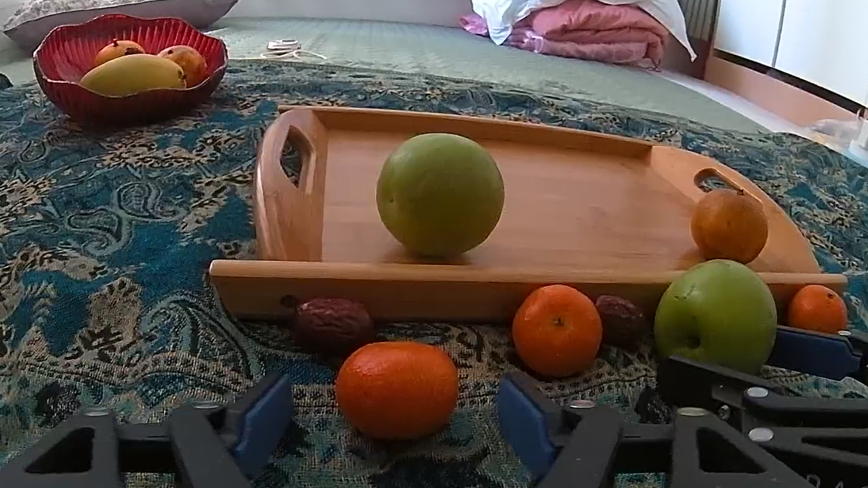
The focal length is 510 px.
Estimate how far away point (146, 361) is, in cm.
16.3
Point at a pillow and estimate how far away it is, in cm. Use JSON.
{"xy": [200, 1], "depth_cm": 116.2}
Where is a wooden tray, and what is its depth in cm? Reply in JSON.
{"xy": [595, 209], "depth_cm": 32.4}
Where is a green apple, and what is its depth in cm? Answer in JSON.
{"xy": [441, 184], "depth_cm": 21.5}
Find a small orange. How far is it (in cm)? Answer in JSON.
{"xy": [392, 388], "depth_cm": 14.2}
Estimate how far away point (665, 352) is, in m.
0.190
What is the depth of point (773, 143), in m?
0.738
